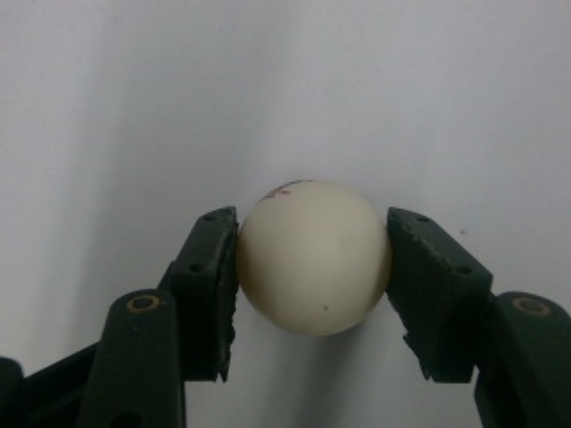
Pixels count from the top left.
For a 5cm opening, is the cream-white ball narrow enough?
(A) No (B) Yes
B
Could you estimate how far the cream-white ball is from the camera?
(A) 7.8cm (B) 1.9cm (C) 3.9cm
A
